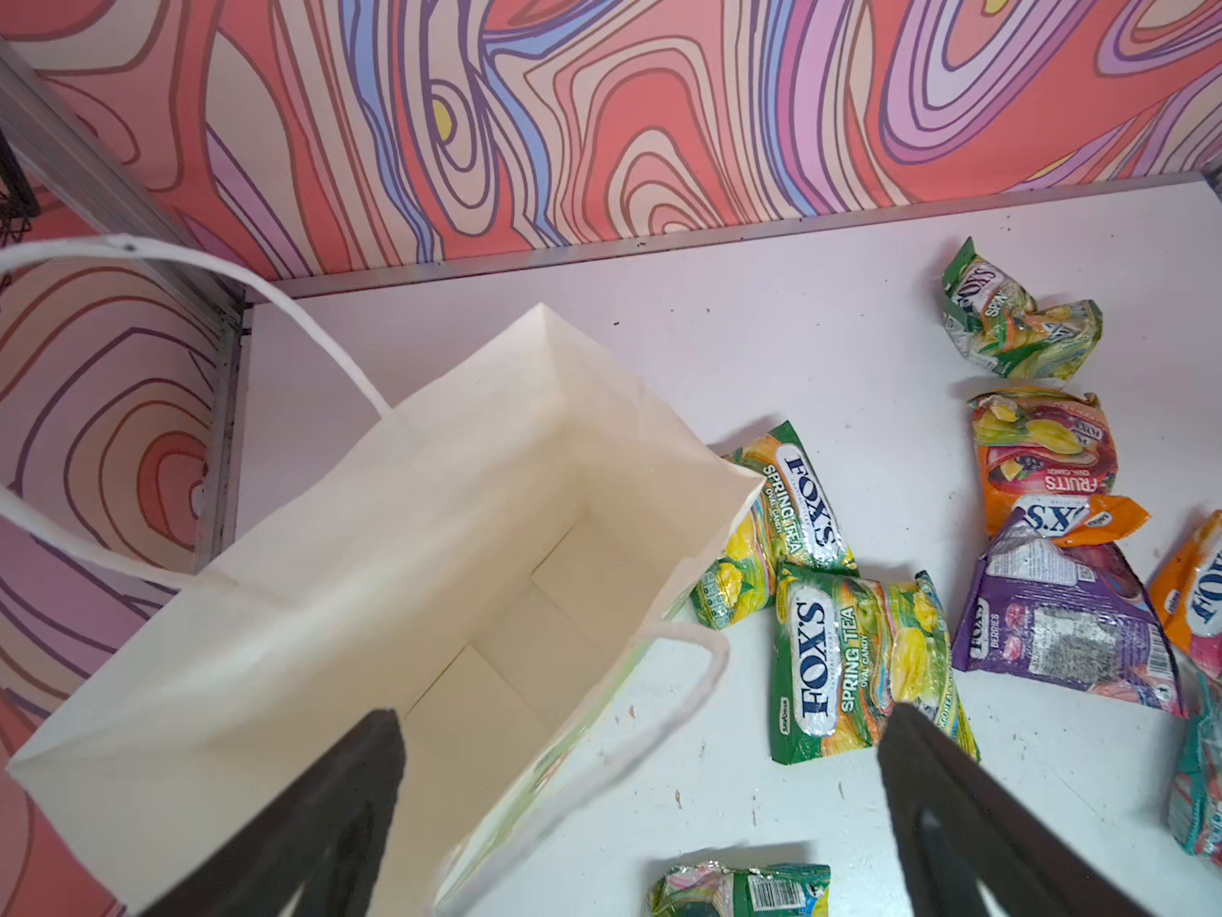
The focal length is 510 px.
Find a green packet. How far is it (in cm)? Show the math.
Position in the image: (707, 889)
Opposite edges: (652, 889), (829, 889)
Size in pixels = 829 - 652 = 177 px
True size ≈ 11.9 cm
Distance = focal length · true size / size in pixels = 510 · 11.9 / 177 = 34.3 cm
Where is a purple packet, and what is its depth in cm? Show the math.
Position in the image: (1058, 622)
Opposite edges: (1067, 686), (1097, 544)
Size in pixels = √((1097 - 1067)² + (686 - 544)²) = 145 px
True size ≈ 11.8 cm
Distance = focal length · true size / size in pixels = 510 · 11.8 / 145 = 41.5 cm
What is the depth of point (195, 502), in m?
0.475
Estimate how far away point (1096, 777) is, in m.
0.394
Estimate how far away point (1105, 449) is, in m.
0.457
